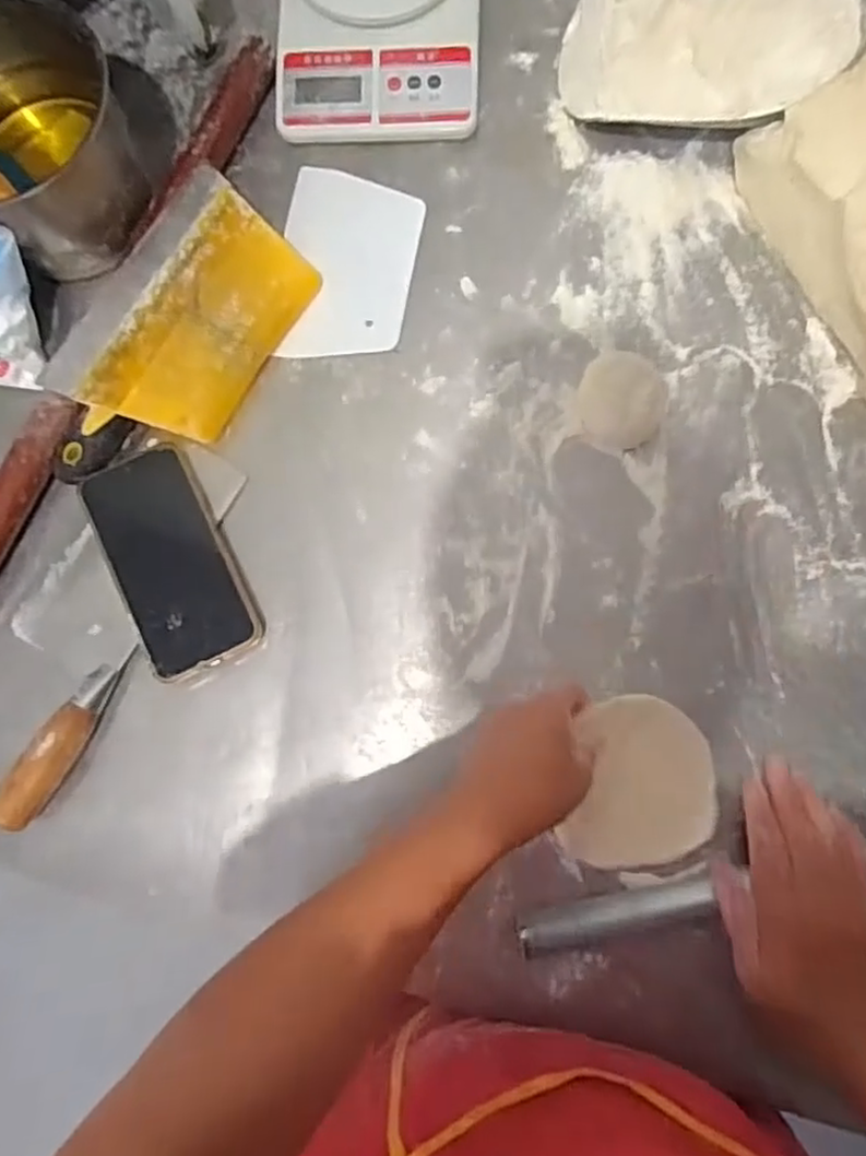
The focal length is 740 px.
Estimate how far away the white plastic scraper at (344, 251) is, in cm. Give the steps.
Edge pixels: (337, 170), (337, 357)
Real span across the view ≈ 14.1 cm
Span in pixels = 357 - 170 = 187 px
Depth = focal length · real span / span in pixels = 740 · 14.1 / 187 = 55.8 cm
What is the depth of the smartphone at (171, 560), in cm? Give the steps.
Edge pixels: (123, 456), (217, 664)
Real span across the view ≈ 15.8 cm
Span in pixels = √((217 - 123)² + (664 - 456)²) = 228 px
Depth = focal length · real span / span in pixels = 740 · 15.8 / 228 = 51.3 cm
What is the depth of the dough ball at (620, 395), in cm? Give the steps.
Edge pixels: (620, 350), (620, 452)
Real span across the view ≈ 7.1 cm
Span in pixels = 452 - 350 = 102 px
Depth = focal length · real span / span in pixels = 740 · 7.1 / 102 = 51.5 cm
